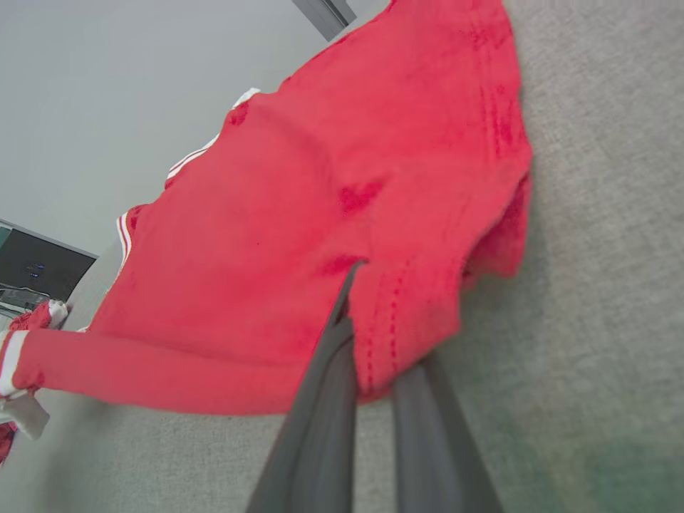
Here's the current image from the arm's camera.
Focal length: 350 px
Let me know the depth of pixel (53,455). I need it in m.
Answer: Roughly 0.314 m.
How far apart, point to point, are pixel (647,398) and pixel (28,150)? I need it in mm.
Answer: roughly 1074 mm
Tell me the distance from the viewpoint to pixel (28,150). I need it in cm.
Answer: About 79.6 cm from the camera.
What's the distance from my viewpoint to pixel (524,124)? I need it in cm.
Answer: 12.5 cm or so.
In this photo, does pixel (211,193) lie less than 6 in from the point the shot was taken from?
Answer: no
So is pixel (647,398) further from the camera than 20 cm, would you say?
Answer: no
